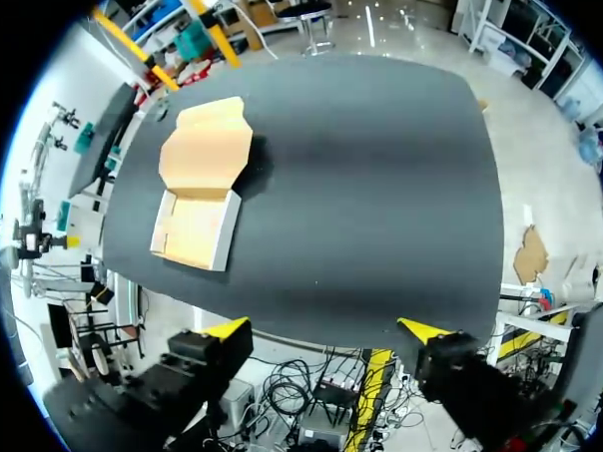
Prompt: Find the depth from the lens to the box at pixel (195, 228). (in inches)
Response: Roughly 15.9 inches.

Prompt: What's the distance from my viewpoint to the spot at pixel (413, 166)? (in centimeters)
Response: It's 33.1 centimeters away.

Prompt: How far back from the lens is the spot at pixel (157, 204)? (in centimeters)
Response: Depth: 46.4 centimeters.

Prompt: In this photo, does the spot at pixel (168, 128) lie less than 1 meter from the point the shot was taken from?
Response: yes

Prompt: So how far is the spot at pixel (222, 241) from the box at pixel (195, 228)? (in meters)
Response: About 0.106 meters, straight-line.

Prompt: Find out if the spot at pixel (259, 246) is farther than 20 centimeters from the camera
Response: yes

